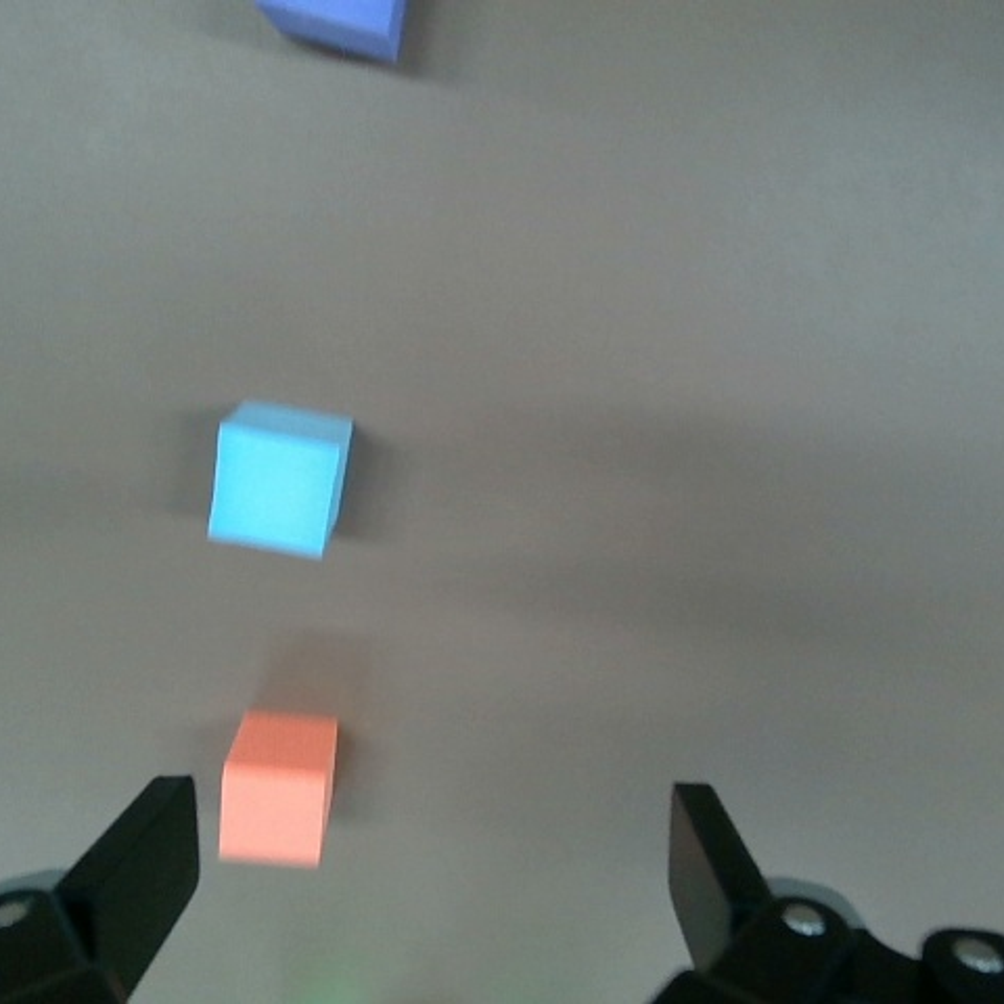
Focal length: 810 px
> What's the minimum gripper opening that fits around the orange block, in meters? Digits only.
0.064
